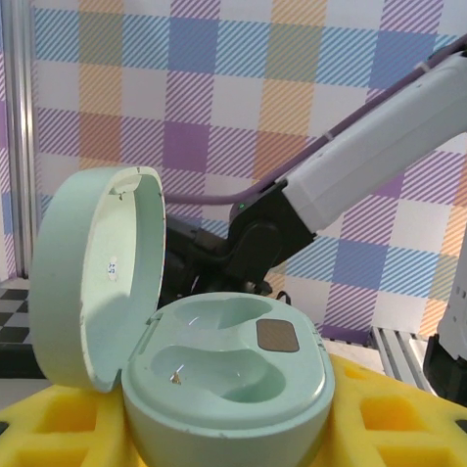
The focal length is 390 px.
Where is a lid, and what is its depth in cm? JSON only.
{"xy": [96, 278], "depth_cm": 9.4}
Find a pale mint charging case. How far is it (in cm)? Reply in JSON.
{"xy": [224, 376], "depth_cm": 8.1}
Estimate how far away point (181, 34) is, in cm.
67.5
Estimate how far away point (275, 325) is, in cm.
9.4
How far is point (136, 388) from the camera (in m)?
0.075
